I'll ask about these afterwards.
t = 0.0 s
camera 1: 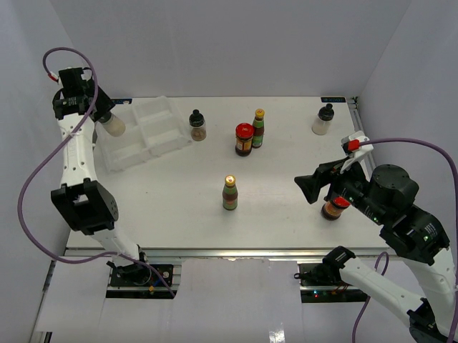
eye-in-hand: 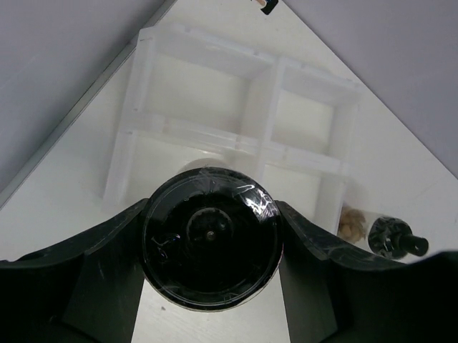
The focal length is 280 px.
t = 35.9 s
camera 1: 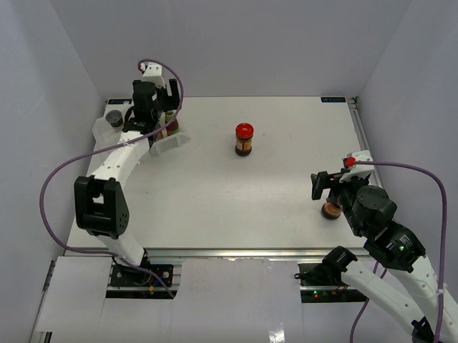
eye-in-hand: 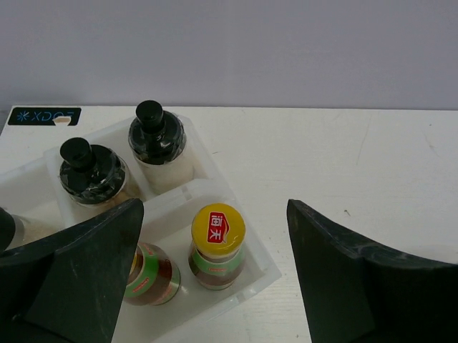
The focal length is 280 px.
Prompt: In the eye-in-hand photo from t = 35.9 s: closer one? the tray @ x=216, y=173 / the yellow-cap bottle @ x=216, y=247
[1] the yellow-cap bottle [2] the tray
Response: [1]

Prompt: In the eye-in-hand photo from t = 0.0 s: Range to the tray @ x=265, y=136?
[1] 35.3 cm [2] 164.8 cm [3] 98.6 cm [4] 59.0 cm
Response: [1]

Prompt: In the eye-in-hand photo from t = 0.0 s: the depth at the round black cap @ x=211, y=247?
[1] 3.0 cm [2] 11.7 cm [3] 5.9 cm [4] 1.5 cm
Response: [2]

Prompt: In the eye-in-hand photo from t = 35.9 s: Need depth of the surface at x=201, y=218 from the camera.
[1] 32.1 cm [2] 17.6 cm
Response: [2]

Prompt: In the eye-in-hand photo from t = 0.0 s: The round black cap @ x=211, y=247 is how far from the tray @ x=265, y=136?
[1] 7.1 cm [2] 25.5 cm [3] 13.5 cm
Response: [2]

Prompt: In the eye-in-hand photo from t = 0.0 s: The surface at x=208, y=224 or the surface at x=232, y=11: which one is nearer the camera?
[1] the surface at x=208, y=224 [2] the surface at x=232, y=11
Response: [1]

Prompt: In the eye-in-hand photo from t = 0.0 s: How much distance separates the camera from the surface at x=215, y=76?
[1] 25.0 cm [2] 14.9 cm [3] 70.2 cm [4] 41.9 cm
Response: [4]

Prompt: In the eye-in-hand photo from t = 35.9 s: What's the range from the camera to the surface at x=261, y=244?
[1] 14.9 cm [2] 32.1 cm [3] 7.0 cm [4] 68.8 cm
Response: [2]

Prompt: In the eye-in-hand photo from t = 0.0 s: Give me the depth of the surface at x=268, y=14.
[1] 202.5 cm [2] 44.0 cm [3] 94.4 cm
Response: [2]

